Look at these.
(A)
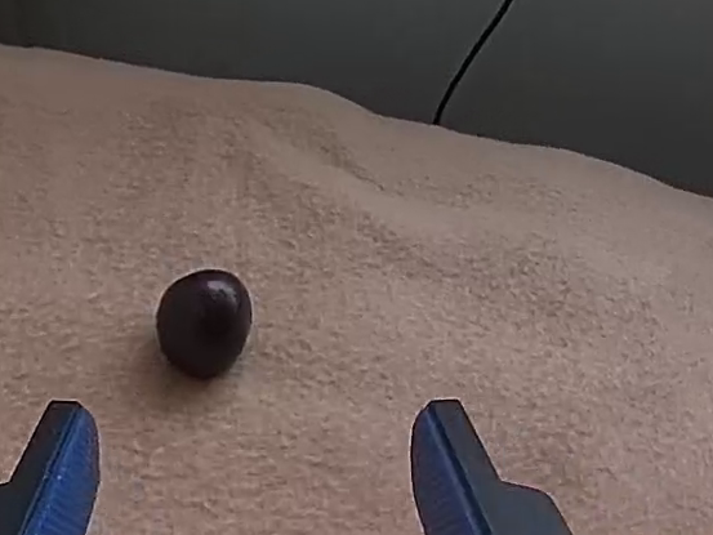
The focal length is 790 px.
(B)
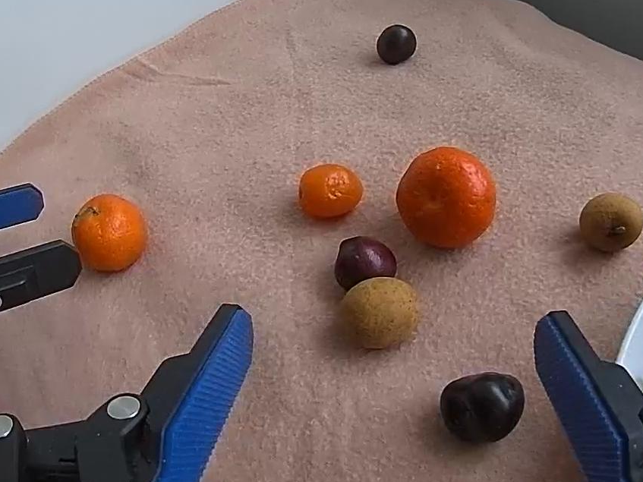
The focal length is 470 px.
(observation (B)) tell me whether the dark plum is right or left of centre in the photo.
right
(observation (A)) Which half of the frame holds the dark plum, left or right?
left
